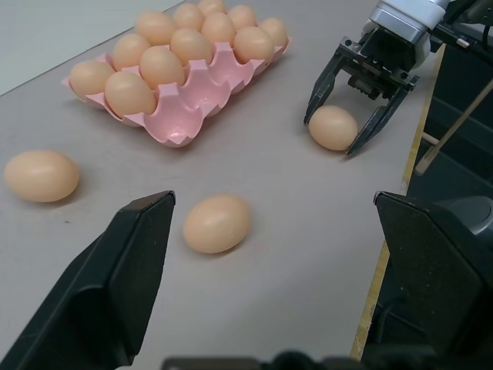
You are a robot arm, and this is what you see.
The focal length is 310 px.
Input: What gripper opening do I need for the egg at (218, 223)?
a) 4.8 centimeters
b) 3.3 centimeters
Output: a) 4.8 centimeters
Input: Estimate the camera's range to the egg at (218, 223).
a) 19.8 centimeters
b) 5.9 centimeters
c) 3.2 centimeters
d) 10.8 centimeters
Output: a) 19.8 centimeters
